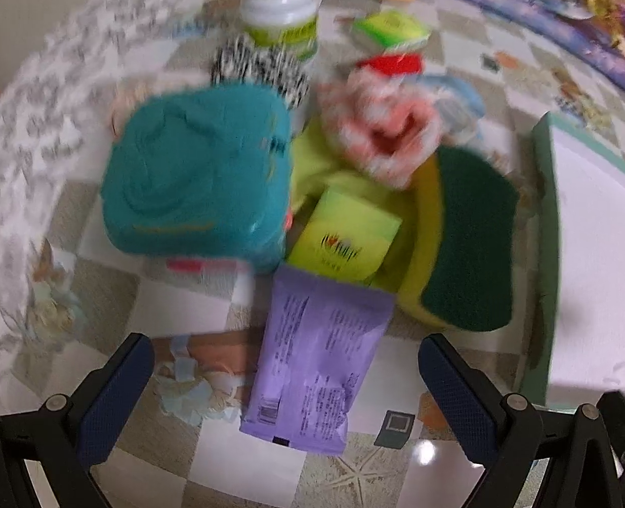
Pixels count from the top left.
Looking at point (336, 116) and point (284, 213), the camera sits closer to point (284, 213).
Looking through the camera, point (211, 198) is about 10.8 centimeters away.
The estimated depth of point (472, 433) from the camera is 6.8 centimeters.
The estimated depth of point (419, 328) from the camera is 17.8 centimeters.
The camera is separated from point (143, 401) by 16.4 centimeters.
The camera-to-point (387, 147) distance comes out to 15.3 centimeters.
